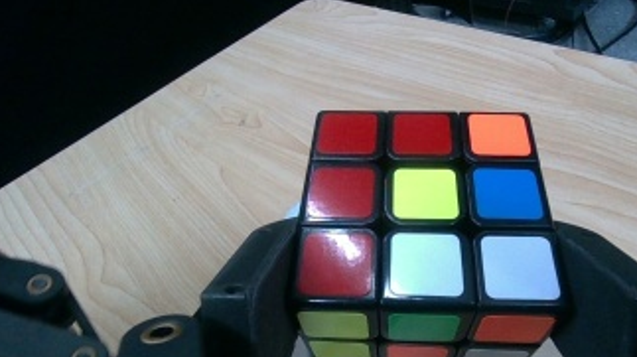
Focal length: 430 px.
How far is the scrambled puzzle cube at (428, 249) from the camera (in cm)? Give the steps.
True size ≈ 4.8 cm
Edges: (296, 249), (557, 249)
Size in pixels = 557 - 296 = 261 px
Distance from the camera = focal length · true size / size in pixels = 430 · 4.8 / 261 = 7.9 cm
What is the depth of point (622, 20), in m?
1.417
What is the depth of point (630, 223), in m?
0.223
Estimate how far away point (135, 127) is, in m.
0.398
